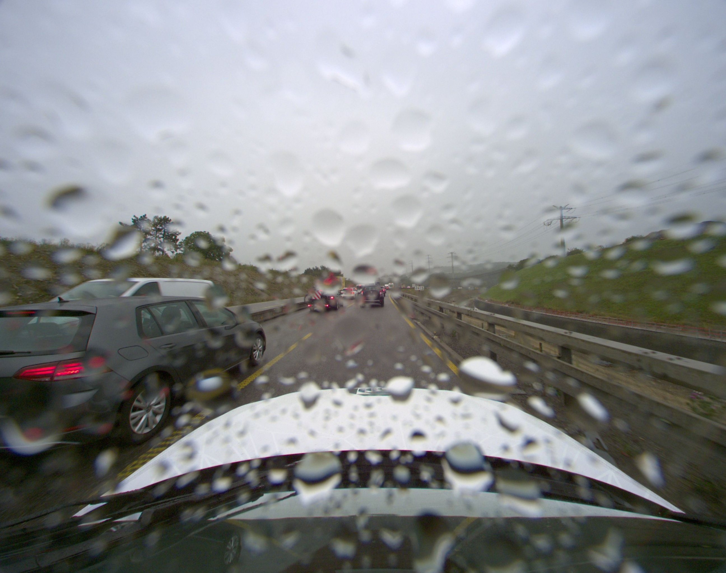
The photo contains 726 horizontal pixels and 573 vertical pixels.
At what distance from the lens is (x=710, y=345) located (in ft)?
114

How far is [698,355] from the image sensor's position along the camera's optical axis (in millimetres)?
36124

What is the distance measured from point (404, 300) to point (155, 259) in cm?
3407

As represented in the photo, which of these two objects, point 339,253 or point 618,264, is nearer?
point 339,253

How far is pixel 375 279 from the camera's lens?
19192 mm

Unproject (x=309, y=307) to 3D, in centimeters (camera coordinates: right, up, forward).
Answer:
(-349, -131, 1602)

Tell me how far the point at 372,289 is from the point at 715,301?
56221mm

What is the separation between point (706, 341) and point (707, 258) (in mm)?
32371

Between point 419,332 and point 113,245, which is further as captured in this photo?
point 113,245

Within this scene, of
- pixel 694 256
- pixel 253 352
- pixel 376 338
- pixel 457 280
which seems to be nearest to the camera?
pixel 253 352

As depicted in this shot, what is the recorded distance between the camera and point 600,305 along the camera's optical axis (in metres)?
61.9

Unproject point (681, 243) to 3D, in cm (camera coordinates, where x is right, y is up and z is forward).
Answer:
(7564, 995, 6558)

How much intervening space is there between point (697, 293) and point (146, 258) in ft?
270

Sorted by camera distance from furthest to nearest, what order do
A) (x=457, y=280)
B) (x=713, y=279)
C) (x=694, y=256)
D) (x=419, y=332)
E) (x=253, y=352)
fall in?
(x=694, y=256) > (x=713, y=279) > (x=457, y=280) > (x=419, y=332) > (x=253, y=352)

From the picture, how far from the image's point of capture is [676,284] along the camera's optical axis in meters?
50.4

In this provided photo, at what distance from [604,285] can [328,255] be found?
82.2 m

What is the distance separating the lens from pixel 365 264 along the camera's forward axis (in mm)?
19107

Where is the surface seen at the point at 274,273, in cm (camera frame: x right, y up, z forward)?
(-2305, 285, 6656)

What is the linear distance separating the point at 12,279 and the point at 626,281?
95.0 m

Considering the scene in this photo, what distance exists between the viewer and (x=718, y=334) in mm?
36001

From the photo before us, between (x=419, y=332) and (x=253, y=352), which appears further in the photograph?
(x=419, y=332)

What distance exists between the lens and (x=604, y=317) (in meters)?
56.9

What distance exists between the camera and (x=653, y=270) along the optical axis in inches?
2359
